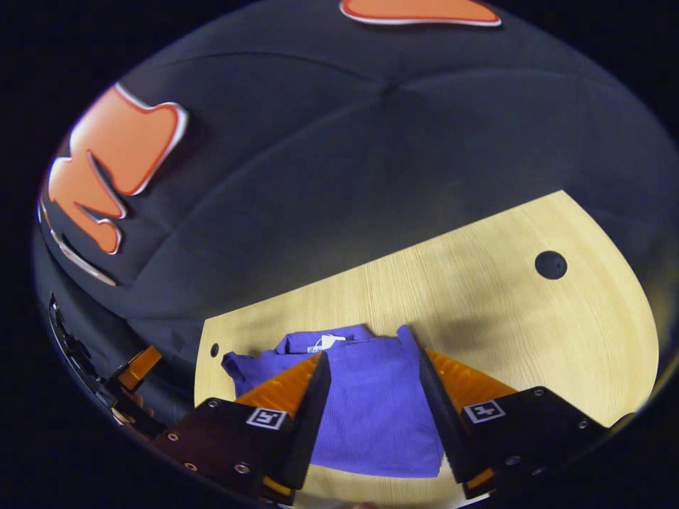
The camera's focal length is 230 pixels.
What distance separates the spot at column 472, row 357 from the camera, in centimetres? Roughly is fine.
Approx. 23 centimetres

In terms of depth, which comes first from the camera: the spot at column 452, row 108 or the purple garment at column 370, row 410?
The spot at column 452, row 108

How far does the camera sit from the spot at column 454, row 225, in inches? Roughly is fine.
Approx. 14 inches

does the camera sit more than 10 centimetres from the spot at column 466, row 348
Yes

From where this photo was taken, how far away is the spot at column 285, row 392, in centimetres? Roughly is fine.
Approx. 9 centimetres

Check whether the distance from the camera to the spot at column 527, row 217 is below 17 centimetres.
No

